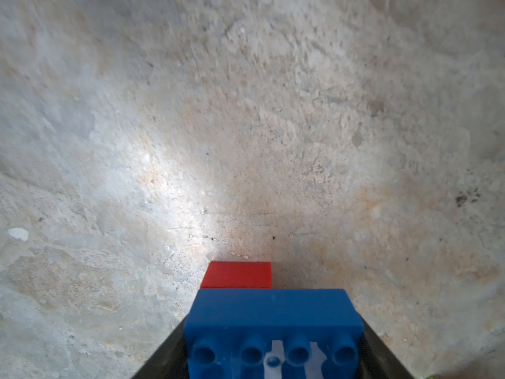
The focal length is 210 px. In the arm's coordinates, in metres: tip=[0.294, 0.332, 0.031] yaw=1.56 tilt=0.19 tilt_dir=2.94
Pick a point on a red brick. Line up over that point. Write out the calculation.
Red brick: at (238, 274)
Where the gripper would land: (270, 321)
Offset right in the image ≈ -0.015 m
Offset up in the image ≈ 0.014 m
Image right, in the arm's axes = (cos(yaw), sin(yaw)) = (cos(1.56), sin(1.56)) = (0.011, 1.000)
Image up, in the arm's axes = (-sin(yaw), cos(yaw)) = (-1.000, 0.011)
Move = offset right × image right + offset up × image up = -0.015 × (0.011, 1.000) + 0.014 × (-1.000, 0.011) = (-0.014, -0.015) m
Goal = tip + move = (0.294, 0.332) + (-0.014, -0.015) = (0.280, 0.317) m
Length of the move = √((-0.014)² + (-0.015)²) = 0.021 m
Lined up before the move (within 0.02 m)? 0.021 ≥ 0.02, so no
